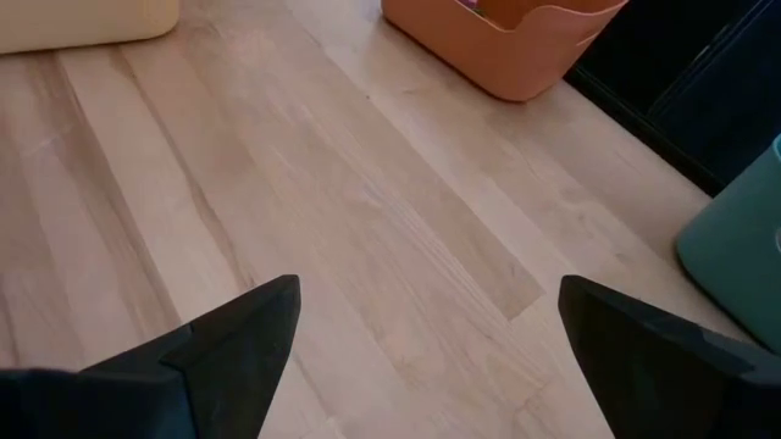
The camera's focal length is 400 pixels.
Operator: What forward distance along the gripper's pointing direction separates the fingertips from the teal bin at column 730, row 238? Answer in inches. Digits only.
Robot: 7.9
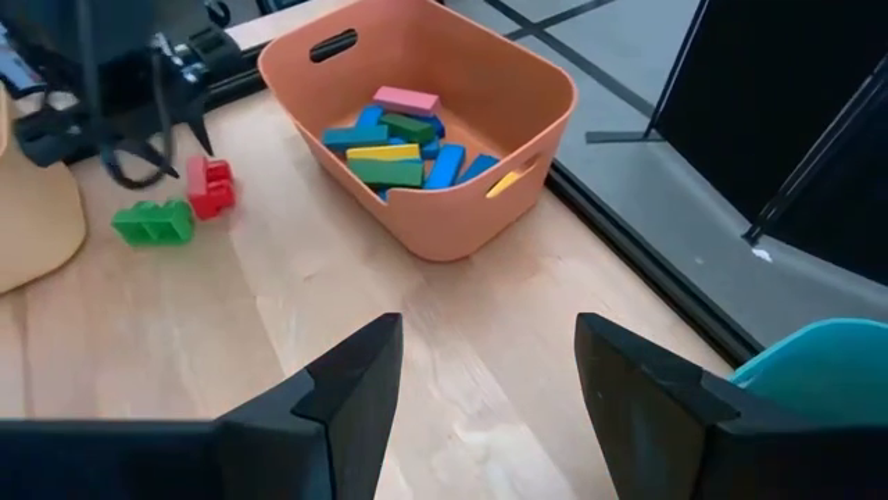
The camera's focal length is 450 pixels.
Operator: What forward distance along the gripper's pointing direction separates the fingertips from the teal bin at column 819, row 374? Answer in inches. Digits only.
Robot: 4.8
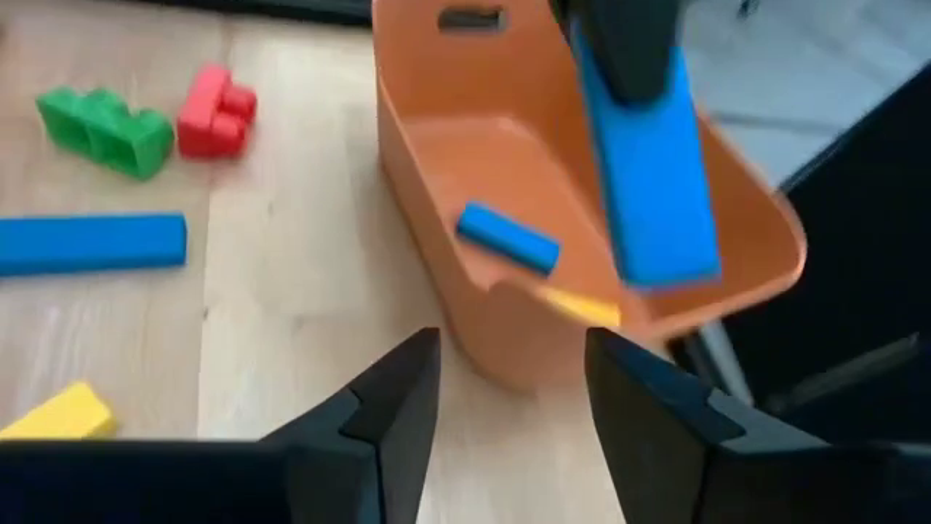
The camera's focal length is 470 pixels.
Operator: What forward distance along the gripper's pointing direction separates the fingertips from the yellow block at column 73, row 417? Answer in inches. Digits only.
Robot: 2.9
